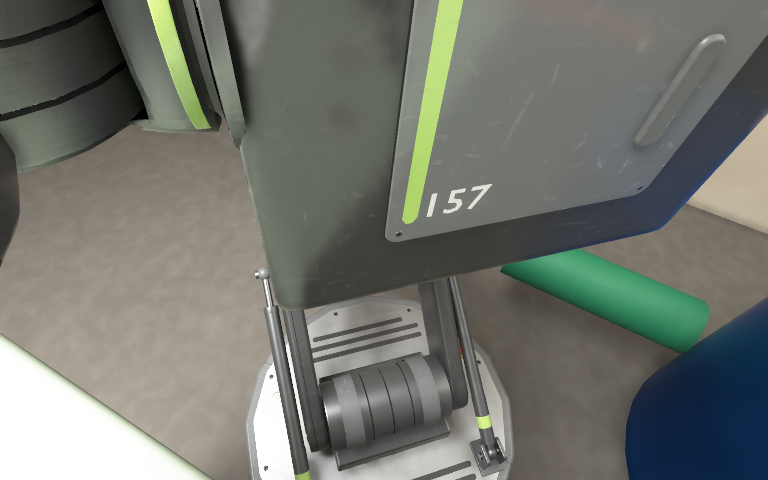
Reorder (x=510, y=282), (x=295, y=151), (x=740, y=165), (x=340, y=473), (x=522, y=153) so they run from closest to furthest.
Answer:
1. (x=295, y=151)
2. (x=522, y=153)
3. (x=340, y=473)
4. (x=510, y=282)
5. (x=740, y=165)

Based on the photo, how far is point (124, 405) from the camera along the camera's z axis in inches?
40.67

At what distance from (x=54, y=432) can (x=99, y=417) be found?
29 millimetres

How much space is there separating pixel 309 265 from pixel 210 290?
1130 mm

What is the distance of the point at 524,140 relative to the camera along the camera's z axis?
19.1cm

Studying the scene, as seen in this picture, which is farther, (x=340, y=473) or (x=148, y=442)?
(x=340, y=473)

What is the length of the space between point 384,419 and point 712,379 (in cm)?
64.9

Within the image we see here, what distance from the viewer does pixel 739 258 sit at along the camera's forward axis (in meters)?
1.476

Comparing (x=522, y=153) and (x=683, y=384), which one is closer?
(x=522, y=153)

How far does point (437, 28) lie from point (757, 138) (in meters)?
1.717

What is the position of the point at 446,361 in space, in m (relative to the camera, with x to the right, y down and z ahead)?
(0.110, 0.215, 0.764)

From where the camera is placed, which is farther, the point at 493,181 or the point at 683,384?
the point at 683,384

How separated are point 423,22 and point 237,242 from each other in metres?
1.309

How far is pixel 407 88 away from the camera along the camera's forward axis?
0.496ft

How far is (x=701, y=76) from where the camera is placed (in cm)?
18.8

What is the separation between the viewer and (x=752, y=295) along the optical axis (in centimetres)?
138.3

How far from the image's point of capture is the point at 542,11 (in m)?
0.143

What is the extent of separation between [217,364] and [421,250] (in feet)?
3.379

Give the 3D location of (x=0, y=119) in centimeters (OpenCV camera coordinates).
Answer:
(-11.6, -3.6, 13.0)

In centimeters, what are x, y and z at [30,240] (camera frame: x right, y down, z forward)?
(-106.1, 0.2, 129.8)

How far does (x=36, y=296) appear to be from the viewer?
1.188 metres

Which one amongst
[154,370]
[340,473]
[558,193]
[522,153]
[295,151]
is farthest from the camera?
[154,370]

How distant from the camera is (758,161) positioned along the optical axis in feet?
4.637
